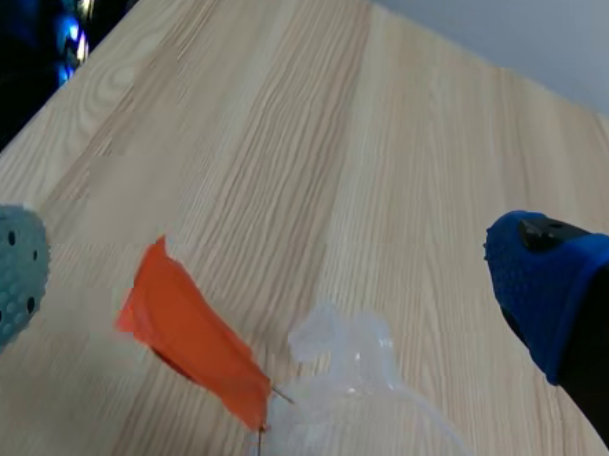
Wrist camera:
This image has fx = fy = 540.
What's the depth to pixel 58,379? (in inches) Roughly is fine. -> About 10 inches
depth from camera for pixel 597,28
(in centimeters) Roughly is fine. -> About 66 centimeters
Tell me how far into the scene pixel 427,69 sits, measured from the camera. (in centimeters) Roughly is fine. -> About 58 centimeters
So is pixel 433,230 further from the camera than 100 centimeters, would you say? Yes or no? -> No
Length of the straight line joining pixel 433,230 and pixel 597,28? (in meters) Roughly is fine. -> About 0.45 meters
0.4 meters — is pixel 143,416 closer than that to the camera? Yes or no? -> Yes
